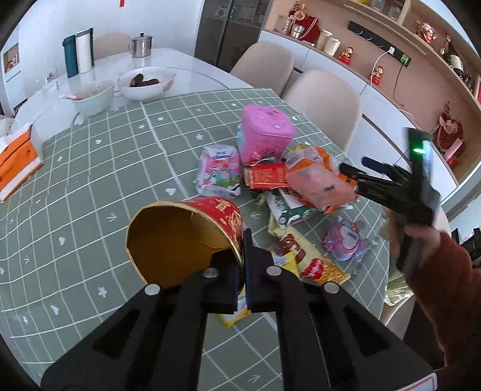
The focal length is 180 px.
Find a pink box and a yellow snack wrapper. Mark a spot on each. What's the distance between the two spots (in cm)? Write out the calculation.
Pink box: pixel (268, 128), depth ≈ 26.3 cm
Yellow snack wrapper: pixel (313, 265), depth ≈ 21.8 cm
Gap in the image plane ≈ 20.1 cm
Depth gap = 26.3 - 21.8 = 4.5 cm
Straight-line distance = √(gap in the image plane² + depth gap²) = √(20.1² + 4.5²) = 20.6 cm
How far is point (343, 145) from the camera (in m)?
0.838
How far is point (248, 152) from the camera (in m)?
0.301
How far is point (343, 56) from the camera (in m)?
0.843
